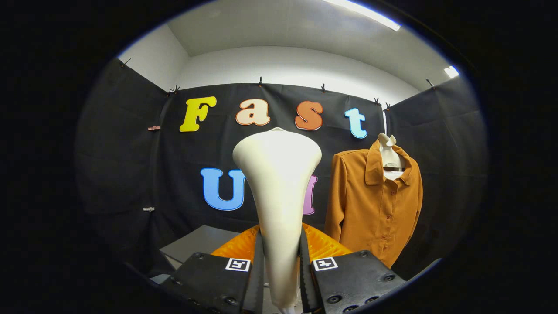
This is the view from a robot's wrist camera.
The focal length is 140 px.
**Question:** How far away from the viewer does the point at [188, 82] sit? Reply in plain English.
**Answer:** I'd say 92.7 cm.

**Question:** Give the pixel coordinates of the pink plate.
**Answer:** This photo doesn't show any pink plate.

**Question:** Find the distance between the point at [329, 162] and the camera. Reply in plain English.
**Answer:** Approximately 94.7 cm.

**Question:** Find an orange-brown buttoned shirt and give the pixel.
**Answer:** [375, 200]

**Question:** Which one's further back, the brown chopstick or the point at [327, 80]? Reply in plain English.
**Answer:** This photo doesn't show any brown chopstick.

